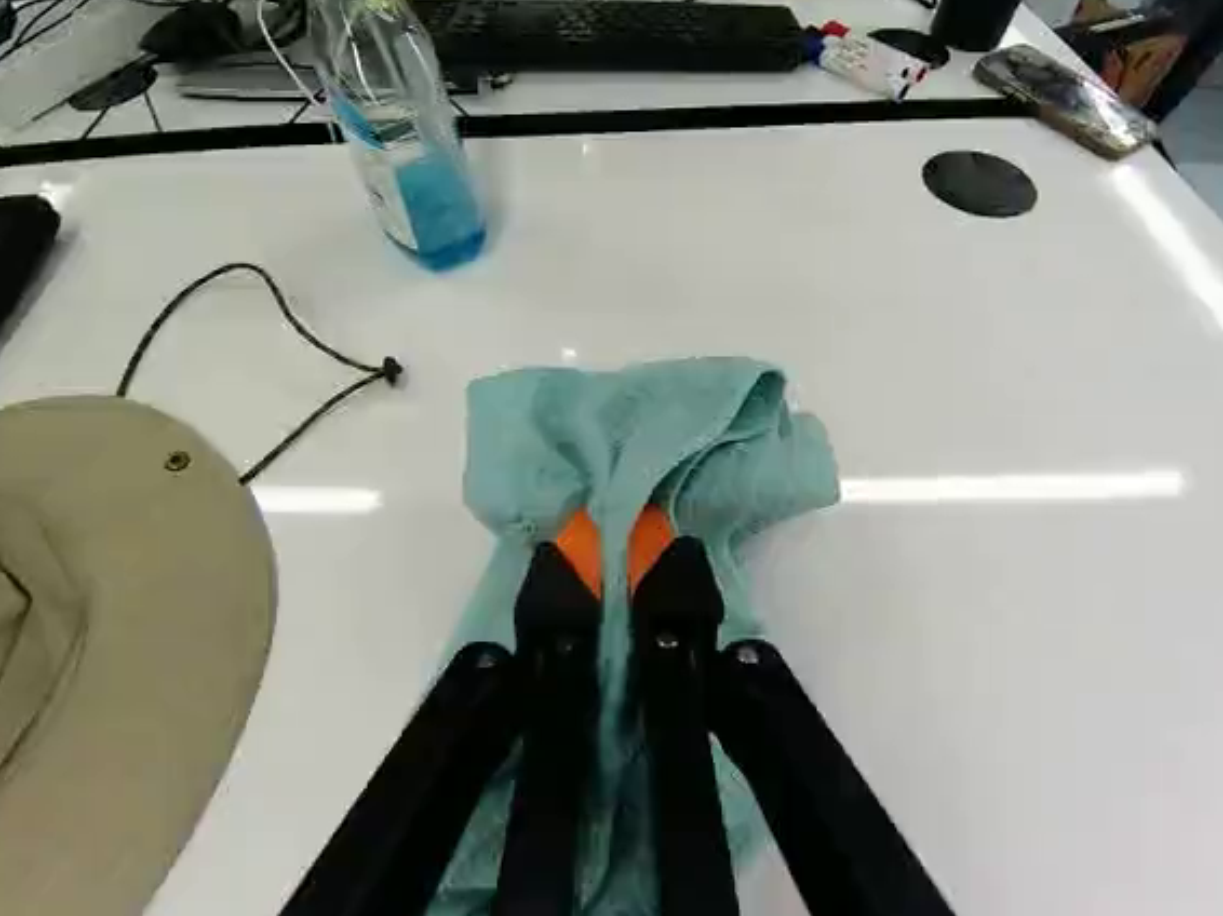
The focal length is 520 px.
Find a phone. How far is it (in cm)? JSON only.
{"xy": [1068, 96], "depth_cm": 47.0}
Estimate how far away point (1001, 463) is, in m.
0.297
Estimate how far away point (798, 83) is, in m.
0.506
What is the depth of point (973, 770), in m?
0.221
